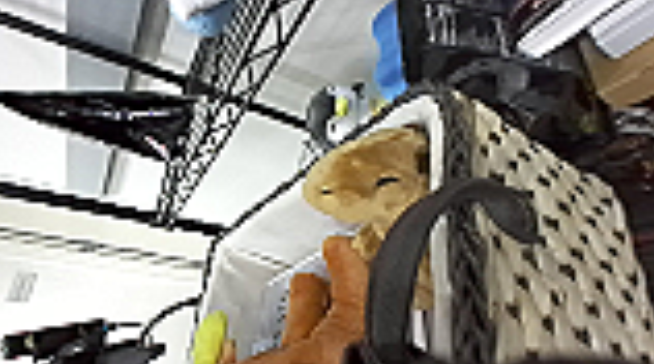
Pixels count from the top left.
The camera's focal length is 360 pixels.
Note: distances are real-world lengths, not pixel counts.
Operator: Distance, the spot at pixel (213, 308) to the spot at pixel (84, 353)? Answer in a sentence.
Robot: A straight line from the spot at pixel (213, 308) to the spot at pixel (84, 353) would be 0.171 m long.
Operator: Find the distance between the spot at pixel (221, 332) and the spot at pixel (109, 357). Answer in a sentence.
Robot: The real-world distance between the spot at pixel (221, 332) and the spot at pixel (109, 357) is approximately 0.152 m.
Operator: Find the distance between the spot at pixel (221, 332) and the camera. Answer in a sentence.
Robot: The range from the camera to the spot at pixel (221, 332) is 0.403 m.
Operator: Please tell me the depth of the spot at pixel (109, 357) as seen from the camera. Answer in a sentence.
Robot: The scene depth at the spot at pixel (109, 357) is 0.428 m.
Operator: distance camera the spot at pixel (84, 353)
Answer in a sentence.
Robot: The camera sees the spot at pixel (84, 353) at a depth of 0.428 m.
